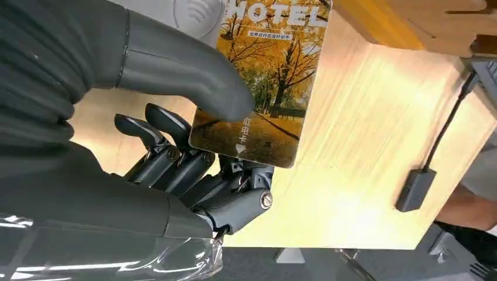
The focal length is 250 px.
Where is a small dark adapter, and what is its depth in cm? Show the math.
Location: (419, 178)
Edges: (404, 212), (424, 170)
Size in pixels = √((424 - 404)² + (212 - 170)²) = 47 px
Physical size ≈ 7.2 cm
Depth = focal length · physical size / size in pixels = 250 · 7.2 / 47 = 38.3 cm
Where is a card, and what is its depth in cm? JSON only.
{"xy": [271, 58], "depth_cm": 12.0}
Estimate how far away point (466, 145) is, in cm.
44.1
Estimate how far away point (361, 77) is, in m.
0.27
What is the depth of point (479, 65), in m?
0.33
